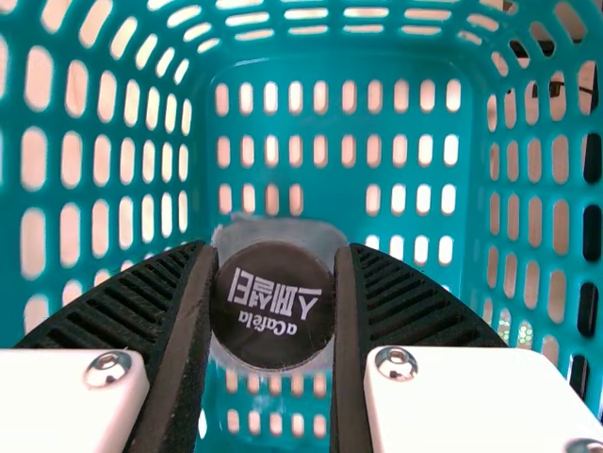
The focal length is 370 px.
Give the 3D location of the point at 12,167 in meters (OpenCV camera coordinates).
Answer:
(-0.104, -0.019, 0.131)

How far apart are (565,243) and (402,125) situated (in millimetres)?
129

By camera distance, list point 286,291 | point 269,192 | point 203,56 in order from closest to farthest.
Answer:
point 286,291 → point 203,56 → point 269,192

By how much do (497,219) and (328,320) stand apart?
17.0 centimetres

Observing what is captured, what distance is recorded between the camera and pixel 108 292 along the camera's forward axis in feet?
0.31

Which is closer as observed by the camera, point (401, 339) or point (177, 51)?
point (401, 339)

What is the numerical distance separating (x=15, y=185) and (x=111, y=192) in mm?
51

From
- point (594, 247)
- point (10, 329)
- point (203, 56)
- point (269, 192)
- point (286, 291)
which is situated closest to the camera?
point (286, 291)

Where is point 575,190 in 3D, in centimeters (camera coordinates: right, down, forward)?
(12.6, -1.4, 16.7)

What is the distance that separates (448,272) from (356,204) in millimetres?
85

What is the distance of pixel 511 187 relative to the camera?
8.47 inches

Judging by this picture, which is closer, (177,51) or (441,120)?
(177,51)

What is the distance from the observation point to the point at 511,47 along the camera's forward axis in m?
0.20

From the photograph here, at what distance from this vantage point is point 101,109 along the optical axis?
173 millimetres

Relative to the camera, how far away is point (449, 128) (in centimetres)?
25.8

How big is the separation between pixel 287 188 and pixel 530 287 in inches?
6.51

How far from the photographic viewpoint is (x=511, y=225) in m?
0.22

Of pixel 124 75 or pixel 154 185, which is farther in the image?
pixel 154 185

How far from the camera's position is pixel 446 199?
26.5cm

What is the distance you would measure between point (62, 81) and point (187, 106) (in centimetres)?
10.3

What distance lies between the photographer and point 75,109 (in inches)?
6.21

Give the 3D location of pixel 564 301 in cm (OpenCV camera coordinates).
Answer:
(12.6, 3.9, 17.5)

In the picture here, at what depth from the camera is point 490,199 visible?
0.24m
